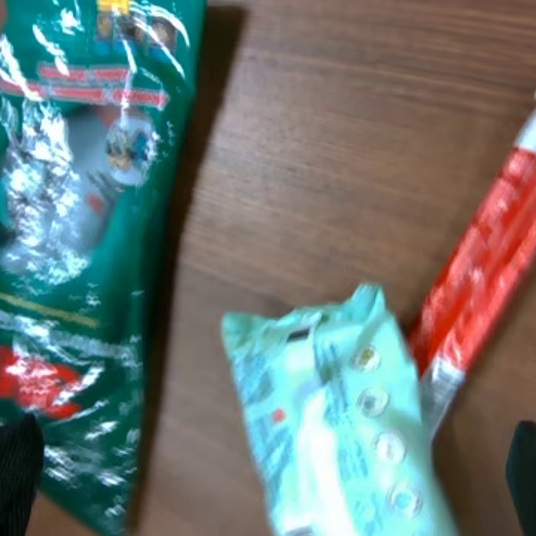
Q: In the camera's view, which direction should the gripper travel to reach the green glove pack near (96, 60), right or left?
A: Left
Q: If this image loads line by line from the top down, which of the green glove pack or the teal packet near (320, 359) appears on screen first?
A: The green glove pack
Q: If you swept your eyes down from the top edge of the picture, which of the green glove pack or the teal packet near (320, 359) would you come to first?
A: The green glove pack
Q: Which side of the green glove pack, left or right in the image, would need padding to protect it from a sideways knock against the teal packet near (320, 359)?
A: Right
